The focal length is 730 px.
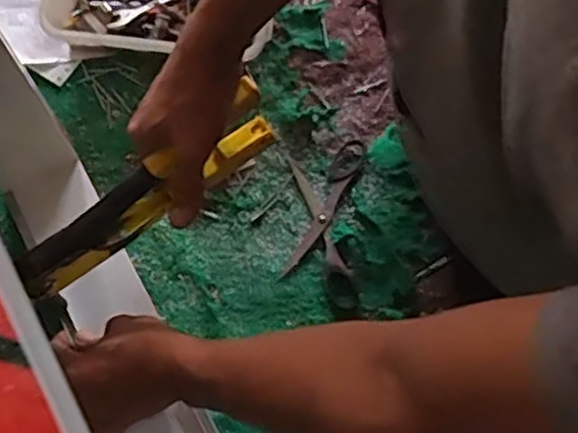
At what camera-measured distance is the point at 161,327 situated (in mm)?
556

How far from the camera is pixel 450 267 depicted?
697 millimetres

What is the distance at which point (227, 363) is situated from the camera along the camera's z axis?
1.580 ft

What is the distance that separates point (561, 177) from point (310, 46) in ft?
1.643

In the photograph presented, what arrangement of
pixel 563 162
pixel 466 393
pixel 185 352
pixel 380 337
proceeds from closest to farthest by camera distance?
pixel 563 162 < pixel 466 393 < pixel 380 337 < pixel 185 352

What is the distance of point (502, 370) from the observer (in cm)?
30.6

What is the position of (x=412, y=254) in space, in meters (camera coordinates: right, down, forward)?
(0.116, 0.036, 0.698)

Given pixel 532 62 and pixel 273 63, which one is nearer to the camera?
pixel 532 62

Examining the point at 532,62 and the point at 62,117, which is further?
the point at 62,117

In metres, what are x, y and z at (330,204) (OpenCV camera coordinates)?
(0.040, -0.012, 0.704)

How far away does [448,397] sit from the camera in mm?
330

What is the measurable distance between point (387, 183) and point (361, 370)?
0.344 meters

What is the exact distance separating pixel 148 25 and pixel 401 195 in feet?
0.976

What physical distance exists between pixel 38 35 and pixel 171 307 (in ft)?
1.049

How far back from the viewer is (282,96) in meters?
0.735

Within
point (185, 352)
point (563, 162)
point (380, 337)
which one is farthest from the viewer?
point (185, 352)

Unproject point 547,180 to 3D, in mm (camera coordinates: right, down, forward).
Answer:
(104, -14, 301)

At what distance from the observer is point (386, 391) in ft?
1.200

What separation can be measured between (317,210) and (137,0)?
0.921 ft

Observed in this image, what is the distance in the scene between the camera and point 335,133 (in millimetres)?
729

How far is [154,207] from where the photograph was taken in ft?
1.946

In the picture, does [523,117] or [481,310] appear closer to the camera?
[523,117]

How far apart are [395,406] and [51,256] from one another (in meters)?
0.312
